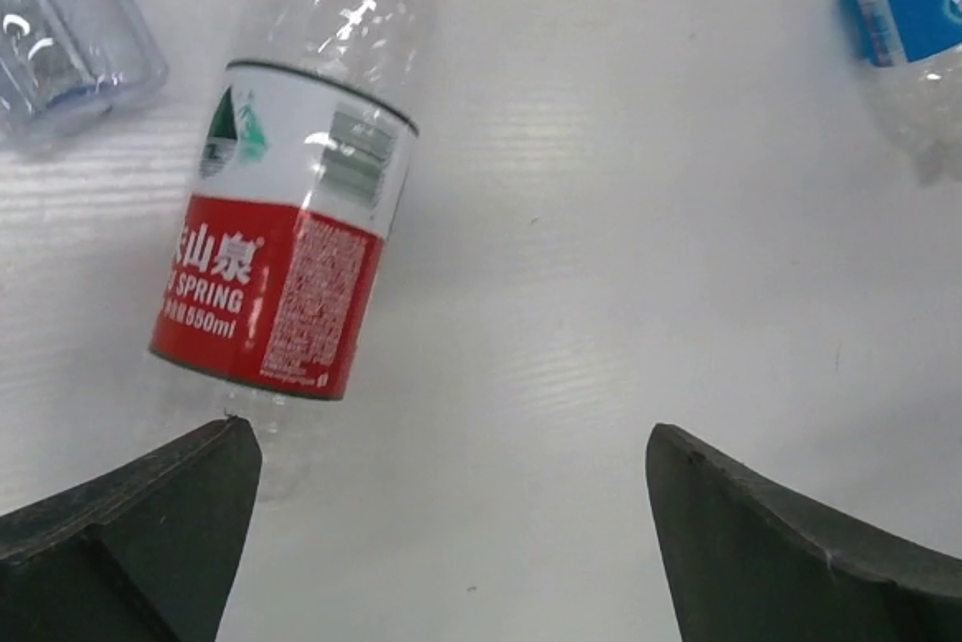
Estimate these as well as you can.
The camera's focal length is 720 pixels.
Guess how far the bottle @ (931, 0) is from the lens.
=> Roughly 31.6 cm.
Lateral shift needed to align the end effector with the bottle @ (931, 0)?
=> Right: 20.7 cm.
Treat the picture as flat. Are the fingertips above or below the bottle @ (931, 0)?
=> Below.
